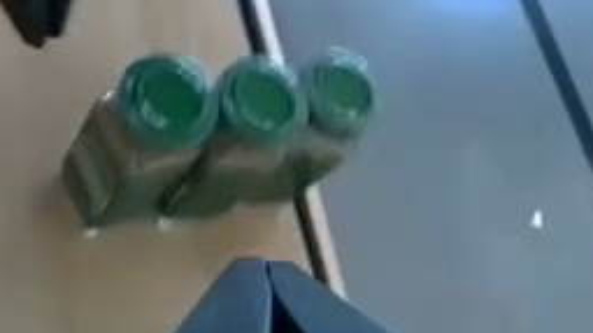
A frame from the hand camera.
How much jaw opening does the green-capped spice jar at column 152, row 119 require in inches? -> I'd put it at 2.1 inches.
